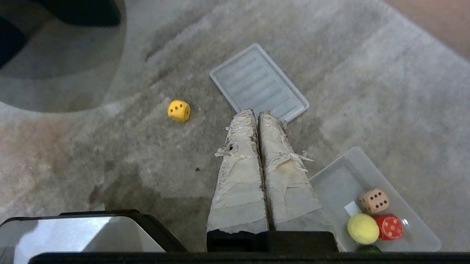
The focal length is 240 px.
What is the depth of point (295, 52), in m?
0.728
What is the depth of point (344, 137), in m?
0.638
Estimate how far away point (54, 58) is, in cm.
81.6
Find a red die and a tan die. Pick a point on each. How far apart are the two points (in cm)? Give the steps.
Red die: at (390, 227), depth ≈ 51.7 cm
Tan die: at (374, 200), depth ≈ 53.7 cm
Offset across the image ≈ 5.9 cm
Depth offset = 53.7 - 51.7 = 2.0 cm
Total distance = √(offset across the image² + depth offset²) = √(5.9² + 2.0²) = 6.2 cm
